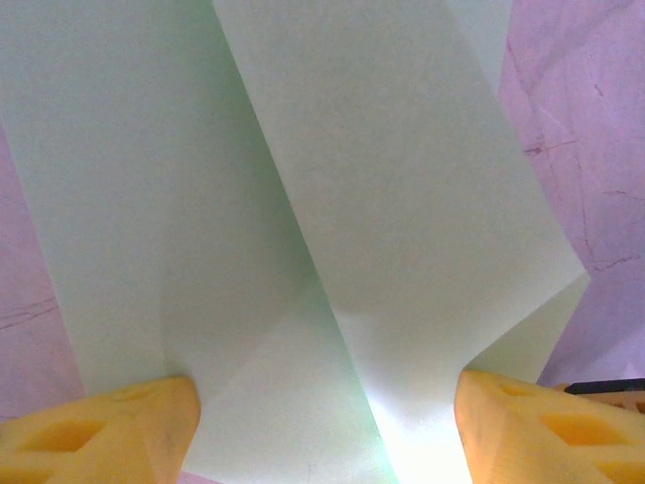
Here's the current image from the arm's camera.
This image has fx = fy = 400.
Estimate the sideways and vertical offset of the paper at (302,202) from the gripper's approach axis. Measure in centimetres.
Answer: 0.4 to the left, 4.4 up
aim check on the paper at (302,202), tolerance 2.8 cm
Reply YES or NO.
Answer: NO
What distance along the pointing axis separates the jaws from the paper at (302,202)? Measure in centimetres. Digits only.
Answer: 1.0
